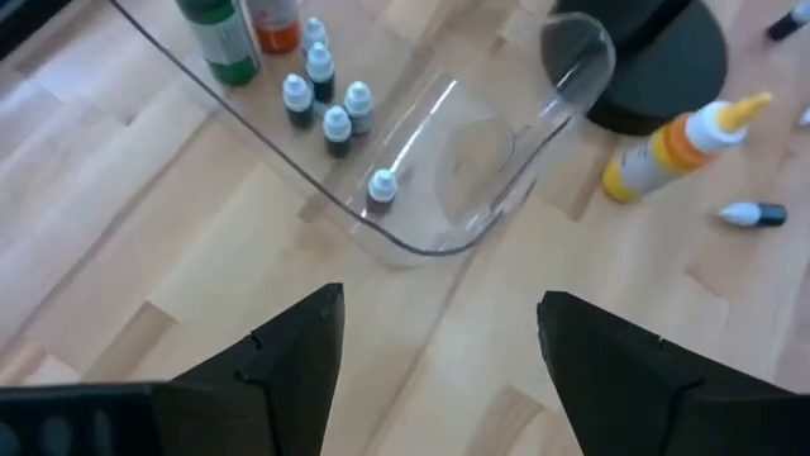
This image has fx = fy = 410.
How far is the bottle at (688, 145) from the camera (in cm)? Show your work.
Physical span ≈ 3.2 cm
Edge pixels: (675, 119), (699, 166)
Span in the image = sqrt((699 - 675)^2 + (166 - 119)^2) = 53 px
Depth = focal length * physical span / span in the image = 410 * 3.2 / 53 = 24.8 cm
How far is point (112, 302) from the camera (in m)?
0.252
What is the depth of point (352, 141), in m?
0.299
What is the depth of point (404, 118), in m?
0.311
